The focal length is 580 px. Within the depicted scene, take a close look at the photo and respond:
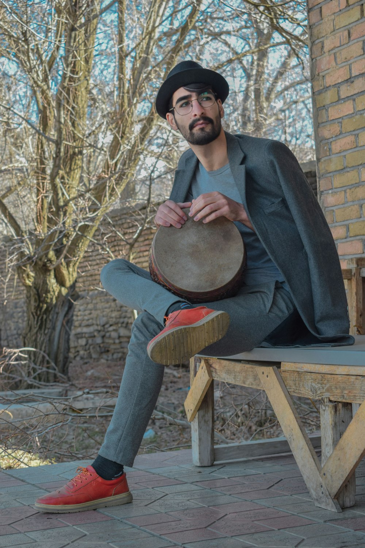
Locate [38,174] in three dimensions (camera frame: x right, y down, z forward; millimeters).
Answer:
(-1958, -1354, 7887)

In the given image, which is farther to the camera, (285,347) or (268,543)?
(285,347)

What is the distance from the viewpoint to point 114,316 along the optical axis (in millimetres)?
11453

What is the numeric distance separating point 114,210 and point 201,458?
828cm

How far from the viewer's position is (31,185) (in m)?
8.11

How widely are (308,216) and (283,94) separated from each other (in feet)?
36.8

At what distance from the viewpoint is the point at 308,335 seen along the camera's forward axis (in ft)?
8.03

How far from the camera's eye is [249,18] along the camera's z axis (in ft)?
26.4

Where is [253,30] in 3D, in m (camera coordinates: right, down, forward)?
(1.28, -4.40, 10.50)

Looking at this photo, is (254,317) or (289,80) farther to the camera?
(289,80)

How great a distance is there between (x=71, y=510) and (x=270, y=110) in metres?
11.7

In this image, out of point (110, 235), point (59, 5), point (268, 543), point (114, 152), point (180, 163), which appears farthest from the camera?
point (110, 235)

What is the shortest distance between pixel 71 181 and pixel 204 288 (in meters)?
5.65

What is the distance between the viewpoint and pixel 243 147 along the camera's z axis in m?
2.59

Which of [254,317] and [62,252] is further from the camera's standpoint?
[62,252]

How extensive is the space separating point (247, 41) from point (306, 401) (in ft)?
18.8

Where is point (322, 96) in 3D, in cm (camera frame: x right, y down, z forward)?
(88, -111, 366)

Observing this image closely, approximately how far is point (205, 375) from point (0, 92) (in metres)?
6.41

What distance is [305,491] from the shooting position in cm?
236

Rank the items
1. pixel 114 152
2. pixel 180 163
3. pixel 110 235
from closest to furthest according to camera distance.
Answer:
pixel 180 163 → pixel 114 152 → pixel 110 235

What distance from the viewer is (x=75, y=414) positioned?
476 centimetres

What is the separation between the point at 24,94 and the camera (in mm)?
7945

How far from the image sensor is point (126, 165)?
25.2 feet
